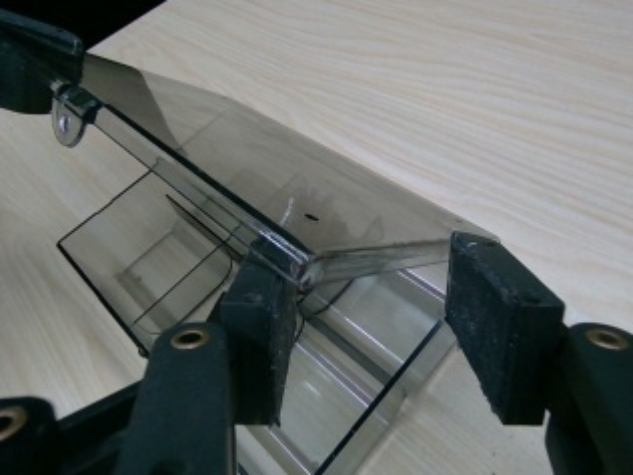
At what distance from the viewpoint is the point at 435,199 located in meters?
0.251

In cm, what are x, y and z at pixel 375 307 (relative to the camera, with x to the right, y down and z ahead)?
(3.0, 3.6, 22.0)

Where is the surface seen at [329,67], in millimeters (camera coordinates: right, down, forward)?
(11, -137, 351)

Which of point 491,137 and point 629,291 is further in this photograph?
point 491,137

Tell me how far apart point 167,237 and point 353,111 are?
15.5cm

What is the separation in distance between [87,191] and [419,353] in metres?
0.276

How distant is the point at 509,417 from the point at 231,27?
43.6 cm

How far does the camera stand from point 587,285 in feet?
0.661

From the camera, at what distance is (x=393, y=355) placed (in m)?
0.203

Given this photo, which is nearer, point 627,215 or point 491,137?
point 627,215

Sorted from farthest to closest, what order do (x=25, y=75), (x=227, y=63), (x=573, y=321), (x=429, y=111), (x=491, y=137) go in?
1. (x=227, y=63)
2. (x=429, y=111)
3. (x=491, y=137)
4. (x=573, y=321)
5. (x=25, y=75)

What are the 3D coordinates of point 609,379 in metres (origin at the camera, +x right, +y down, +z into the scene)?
(0.041, 0.020, 0.058)

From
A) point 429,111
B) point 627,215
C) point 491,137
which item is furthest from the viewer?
point 429,111

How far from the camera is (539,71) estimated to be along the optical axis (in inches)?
11.61

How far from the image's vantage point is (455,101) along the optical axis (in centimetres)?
29.5

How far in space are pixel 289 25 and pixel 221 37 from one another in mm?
67

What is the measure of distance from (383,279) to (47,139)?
32.4 cm

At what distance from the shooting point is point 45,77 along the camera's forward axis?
170 mm

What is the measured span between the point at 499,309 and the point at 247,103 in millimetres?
307

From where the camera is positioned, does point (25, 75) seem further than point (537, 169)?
No

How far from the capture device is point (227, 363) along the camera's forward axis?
64 mm

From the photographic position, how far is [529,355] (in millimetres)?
72

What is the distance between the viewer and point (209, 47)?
1.349 feet
